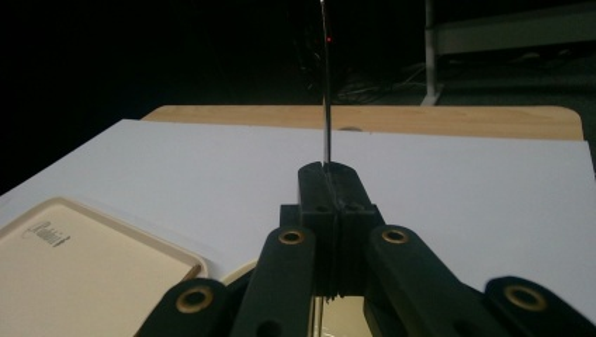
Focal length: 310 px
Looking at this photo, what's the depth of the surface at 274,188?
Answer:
Measured from the camera, the surface at 274,188 is 34.4cm away.
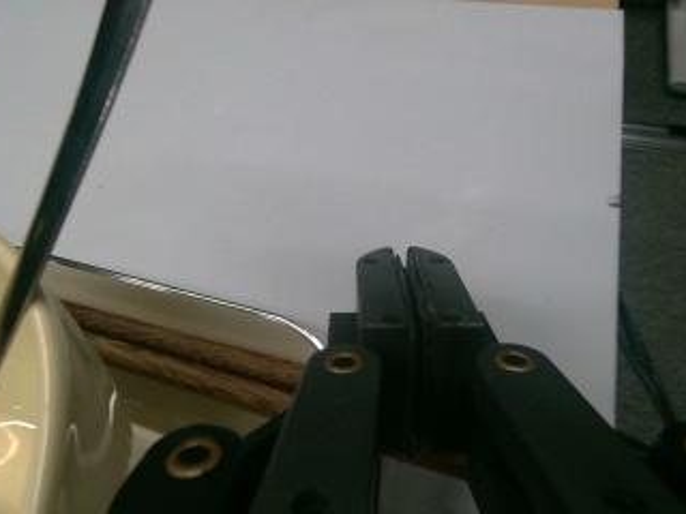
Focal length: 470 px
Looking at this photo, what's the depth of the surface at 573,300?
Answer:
Measured from the camera, the surface at 573,300 is 13.7cm away.
